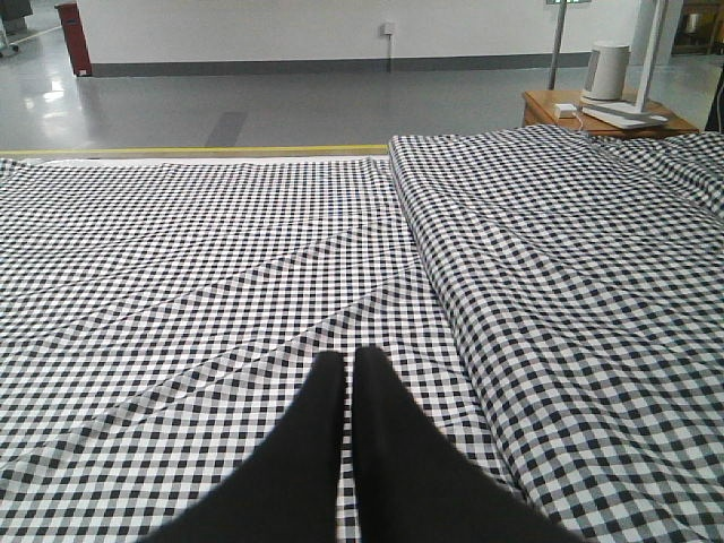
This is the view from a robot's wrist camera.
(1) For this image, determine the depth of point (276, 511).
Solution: around 6.3 centimetres
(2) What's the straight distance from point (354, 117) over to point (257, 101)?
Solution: around 81.8 centimetres
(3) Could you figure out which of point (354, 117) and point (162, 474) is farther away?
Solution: point (354, 117)
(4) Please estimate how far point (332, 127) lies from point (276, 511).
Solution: around 354.5 centimetres
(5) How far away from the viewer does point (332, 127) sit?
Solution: around 351.5 centimetres
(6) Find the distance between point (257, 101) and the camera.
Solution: around 404.9 centimetres
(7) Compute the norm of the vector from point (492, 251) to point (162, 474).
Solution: around 56.9 centimetres
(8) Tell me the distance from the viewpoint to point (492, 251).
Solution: around 89.6 centimetres
